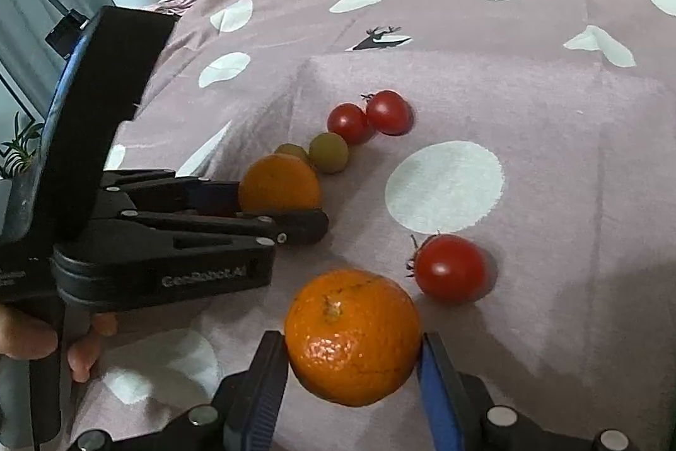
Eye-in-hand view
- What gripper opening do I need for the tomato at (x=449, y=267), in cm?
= 3.3
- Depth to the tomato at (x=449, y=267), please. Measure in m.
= 0.155
